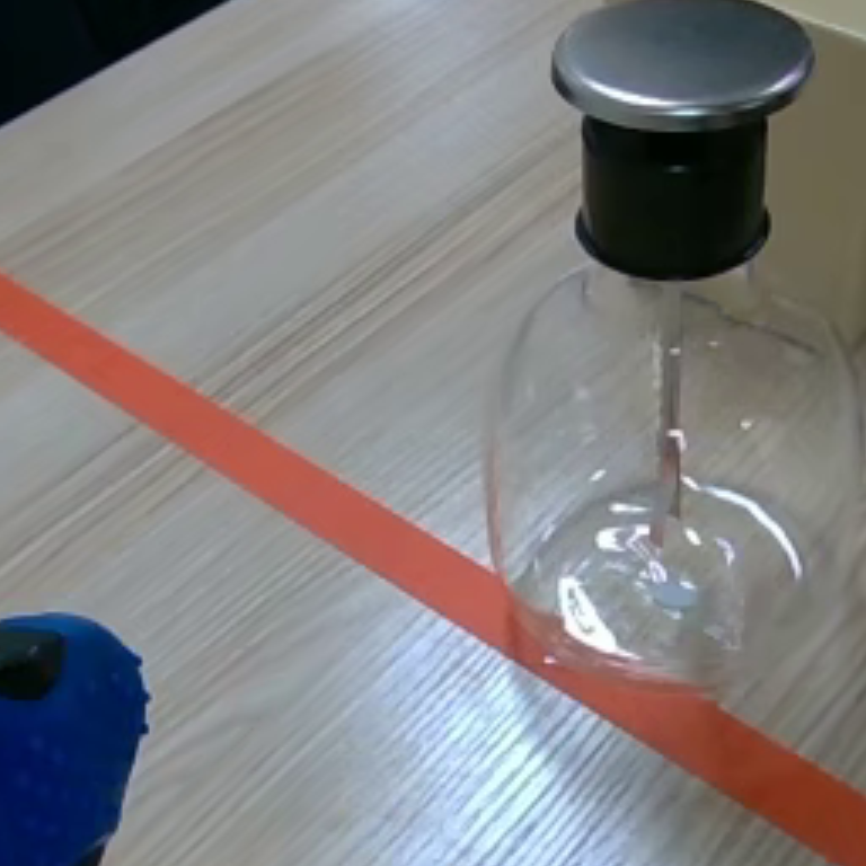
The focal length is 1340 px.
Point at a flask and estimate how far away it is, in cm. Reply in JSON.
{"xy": [678, 414], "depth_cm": 29.6}
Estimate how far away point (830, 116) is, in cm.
36.5
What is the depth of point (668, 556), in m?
0.319
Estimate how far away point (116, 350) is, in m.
0.446
